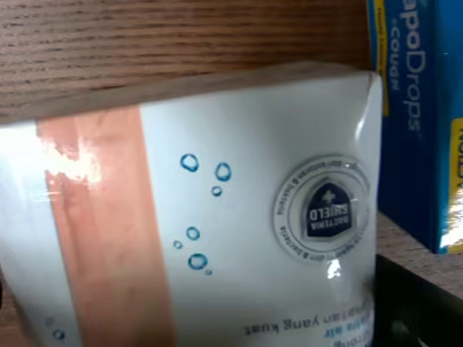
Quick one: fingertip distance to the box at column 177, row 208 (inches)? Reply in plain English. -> The straight-line distance between the gripper tips and the box at column 177, row 208 is 1.3 inches.
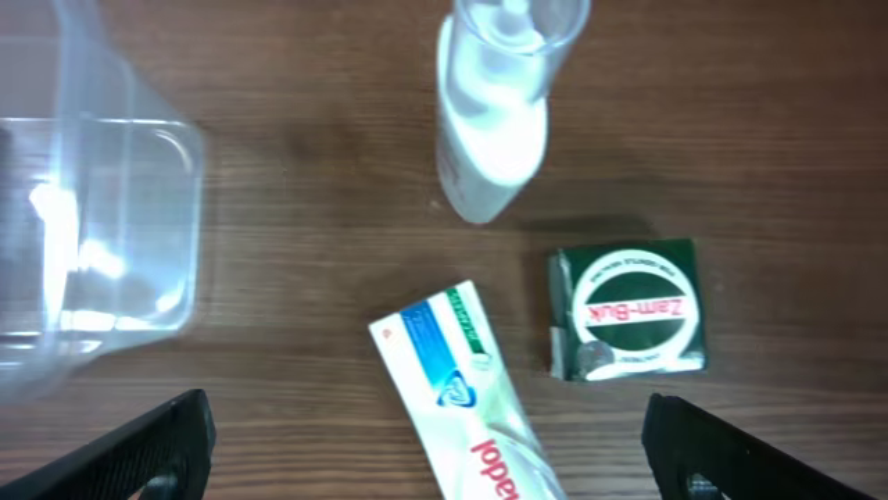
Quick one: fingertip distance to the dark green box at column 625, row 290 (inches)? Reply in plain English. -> The straight-line distance between the gripper tips and the dark green box at column 625, row 290 is 5.6 inches.
